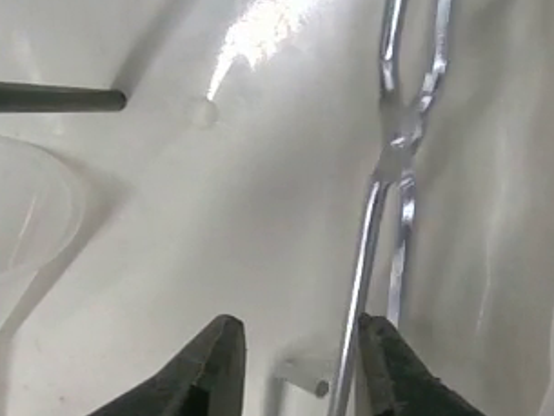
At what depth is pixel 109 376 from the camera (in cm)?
23.5

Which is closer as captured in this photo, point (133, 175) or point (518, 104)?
point (518, 104)

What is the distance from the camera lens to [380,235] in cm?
20.4

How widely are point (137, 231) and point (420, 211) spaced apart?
0.252 ft

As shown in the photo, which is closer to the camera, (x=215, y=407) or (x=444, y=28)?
(x=215, y=407)

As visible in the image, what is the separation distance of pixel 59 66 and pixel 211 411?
0.417 feet

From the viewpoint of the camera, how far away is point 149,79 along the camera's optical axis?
204 mm

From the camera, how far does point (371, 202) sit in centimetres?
20.1

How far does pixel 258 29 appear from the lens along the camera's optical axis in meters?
0.19

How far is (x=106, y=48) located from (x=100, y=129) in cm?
2.1

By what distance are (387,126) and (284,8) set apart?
0.04m

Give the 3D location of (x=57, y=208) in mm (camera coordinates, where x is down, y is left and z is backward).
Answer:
(0, 59, -218)

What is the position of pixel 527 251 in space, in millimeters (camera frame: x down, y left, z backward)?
(11, -63, -194)

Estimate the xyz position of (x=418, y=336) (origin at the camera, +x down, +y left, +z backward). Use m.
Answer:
(0.036, -0.039, -0.213)

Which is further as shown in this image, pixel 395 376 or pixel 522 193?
pixel 522 193

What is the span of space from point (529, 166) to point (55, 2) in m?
0.12

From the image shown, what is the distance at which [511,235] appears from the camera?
197 mm

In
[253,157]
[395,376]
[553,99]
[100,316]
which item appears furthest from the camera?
[100,316]

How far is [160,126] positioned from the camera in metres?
0.21

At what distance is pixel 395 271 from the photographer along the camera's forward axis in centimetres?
20.7

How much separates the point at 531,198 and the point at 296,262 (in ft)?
0.21

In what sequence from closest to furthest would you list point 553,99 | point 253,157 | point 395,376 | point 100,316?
1. point 395,376
2. point 553,99
3. point 253,157
4. point 100,316

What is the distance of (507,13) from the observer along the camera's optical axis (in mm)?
178
